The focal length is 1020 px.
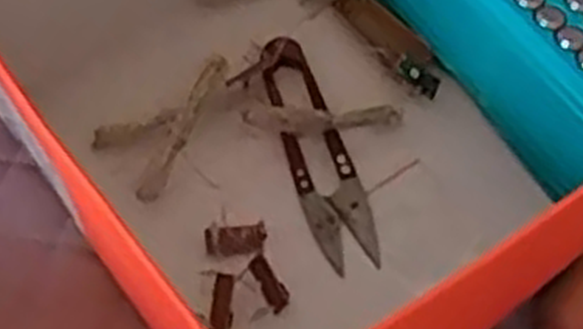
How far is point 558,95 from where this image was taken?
37.8 cm

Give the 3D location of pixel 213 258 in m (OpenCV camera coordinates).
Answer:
(-0.028, 0.034, 0.375)

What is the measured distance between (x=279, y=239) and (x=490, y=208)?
0.085m

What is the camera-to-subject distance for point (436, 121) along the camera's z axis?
16.25 inches

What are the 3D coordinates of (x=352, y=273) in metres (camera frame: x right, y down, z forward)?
(0.023, 0.040, 0.381)

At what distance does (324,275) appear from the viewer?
0.378 m

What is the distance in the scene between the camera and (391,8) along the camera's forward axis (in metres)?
0.435

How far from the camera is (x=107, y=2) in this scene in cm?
42.3

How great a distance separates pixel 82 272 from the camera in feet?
1.242

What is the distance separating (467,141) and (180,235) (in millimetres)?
121

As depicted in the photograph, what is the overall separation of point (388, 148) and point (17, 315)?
154mm

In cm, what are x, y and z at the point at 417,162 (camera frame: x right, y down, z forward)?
(5.1, -0.1, 40.6)

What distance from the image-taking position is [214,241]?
0.378 m

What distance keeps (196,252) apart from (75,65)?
101mm

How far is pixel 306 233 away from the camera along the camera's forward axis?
38.3 cm

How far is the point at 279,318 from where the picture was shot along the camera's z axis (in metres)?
0.366

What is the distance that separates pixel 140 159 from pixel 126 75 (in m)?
0.055

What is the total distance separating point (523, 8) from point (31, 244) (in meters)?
0.204
